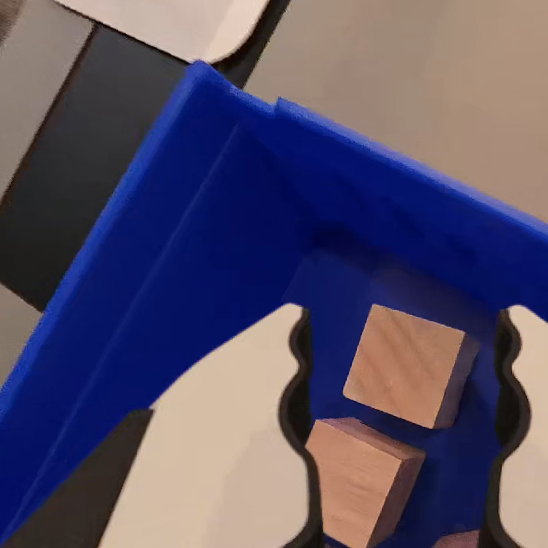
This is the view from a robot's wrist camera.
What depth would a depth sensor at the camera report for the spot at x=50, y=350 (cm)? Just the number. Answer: 19.9
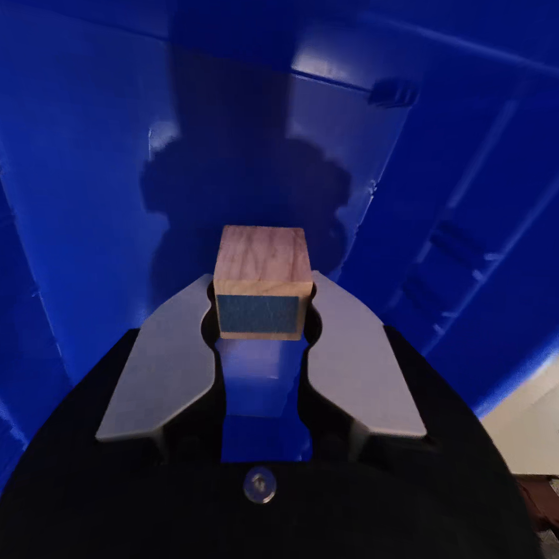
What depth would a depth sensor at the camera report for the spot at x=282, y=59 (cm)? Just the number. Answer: 10.4
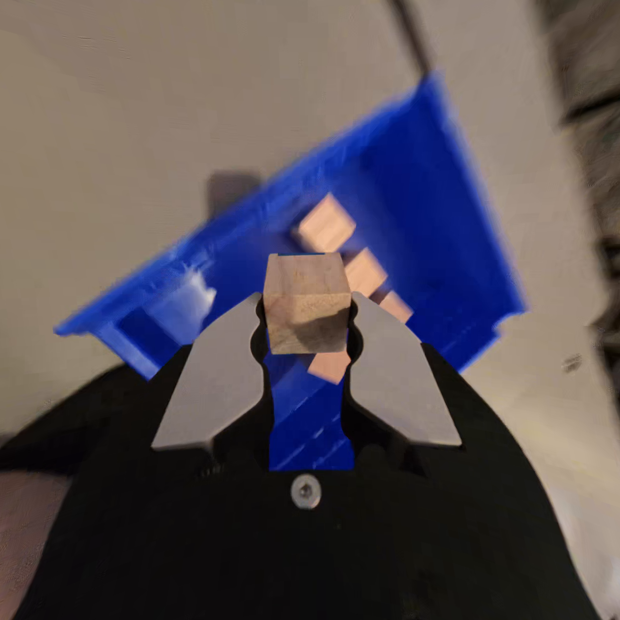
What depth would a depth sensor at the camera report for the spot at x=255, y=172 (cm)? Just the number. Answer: 24.5
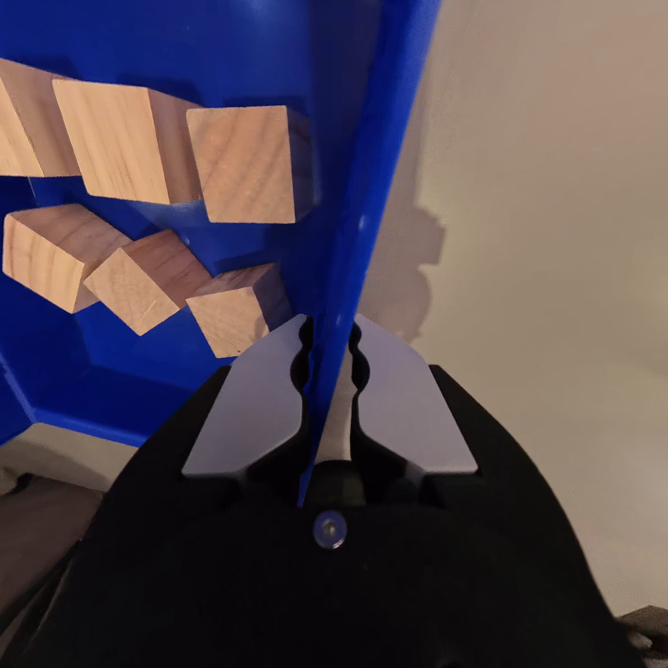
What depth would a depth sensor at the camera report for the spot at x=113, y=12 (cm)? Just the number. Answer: 12.3
